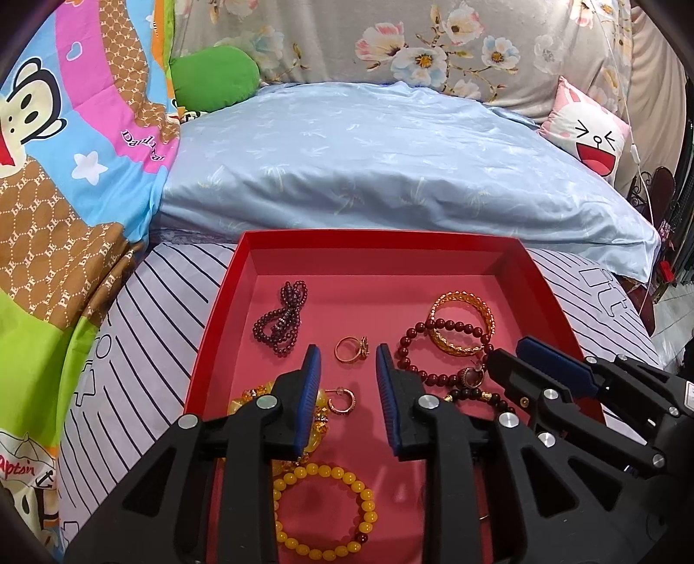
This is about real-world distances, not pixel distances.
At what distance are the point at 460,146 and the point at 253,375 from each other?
0.478 m

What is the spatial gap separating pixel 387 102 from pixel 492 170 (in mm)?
448

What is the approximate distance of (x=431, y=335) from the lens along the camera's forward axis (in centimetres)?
19.1

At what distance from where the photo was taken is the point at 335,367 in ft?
0.574

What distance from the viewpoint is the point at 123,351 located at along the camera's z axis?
0.547 feet

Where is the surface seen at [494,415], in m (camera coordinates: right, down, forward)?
(0.101, 0.091, 0.146)

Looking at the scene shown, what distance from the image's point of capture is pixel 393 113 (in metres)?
0.540

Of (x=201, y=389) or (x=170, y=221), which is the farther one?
(x=170, y=221)

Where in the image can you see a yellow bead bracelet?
(323, 516)

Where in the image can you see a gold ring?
(351, 348)

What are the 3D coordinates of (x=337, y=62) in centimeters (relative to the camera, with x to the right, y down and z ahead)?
(-3.5, -80.8, 73.8)

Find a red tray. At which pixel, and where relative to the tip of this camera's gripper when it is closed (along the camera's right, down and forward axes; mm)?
(226, 282), offset (-79, -35, 32)

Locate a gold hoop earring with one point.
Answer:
(341, 401)

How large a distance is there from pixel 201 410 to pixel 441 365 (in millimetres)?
158

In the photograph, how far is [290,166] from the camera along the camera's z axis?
0.998 feet

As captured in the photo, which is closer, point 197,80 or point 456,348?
point 456,348

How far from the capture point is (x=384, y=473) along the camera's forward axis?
0.415 feet

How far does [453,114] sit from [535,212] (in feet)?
1.599

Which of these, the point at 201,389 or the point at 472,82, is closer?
the point at 201,389

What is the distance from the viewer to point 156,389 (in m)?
0.150

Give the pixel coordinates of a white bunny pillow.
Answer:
(590, 130)

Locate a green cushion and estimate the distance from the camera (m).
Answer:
[213, 78], 0.581 m

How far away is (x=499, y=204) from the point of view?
0.314m
